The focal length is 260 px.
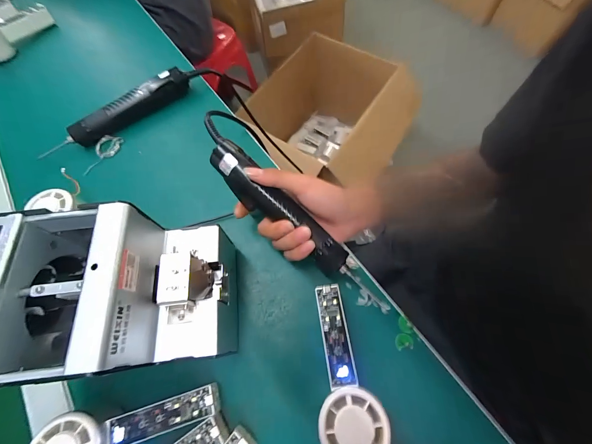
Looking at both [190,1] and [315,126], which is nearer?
[190,1]

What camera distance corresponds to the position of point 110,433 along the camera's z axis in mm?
239

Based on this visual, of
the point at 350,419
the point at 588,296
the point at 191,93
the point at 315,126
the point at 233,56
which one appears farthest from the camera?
the point at 315,126

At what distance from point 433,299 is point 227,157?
0.378 meters

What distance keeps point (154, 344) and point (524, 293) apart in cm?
48.4

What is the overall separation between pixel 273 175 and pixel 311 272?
5.02 inches

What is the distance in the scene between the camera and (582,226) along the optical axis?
0.385m

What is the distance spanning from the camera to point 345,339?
0.863 feet

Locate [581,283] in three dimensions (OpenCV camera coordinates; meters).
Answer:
(0.393, 0.084, 0.365)

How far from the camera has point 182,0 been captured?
764 mm

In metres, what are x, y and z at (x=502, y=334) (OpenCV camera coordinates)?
(0.285, 0.156, 0.367)

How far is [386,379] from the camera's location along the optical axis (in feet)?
1.062

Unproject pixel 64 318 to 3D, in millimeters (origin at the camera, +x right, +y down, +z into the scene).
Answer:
(-227, 94, 259)

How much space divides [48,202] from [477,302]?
0.602 metres

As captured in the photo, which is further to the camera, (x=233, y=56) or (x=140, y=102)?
(x=233, y=56)

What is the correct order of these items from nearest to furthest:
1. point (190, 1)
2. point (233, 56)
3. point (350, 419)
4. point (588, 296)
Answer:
1. point (350, 419)
2. point (588, 296)
3. point (190, 1)
4. point (233, 56)

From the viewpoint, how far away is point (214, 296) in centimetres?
25.0

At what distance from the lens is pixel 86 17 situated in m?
0.635

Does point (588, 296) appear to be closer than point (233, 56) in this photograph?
Yes

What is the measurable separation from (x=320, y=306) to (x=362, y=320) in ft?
0.504

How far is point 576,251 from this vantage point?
0.382 m

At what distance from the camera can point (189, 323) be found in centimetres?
23.7
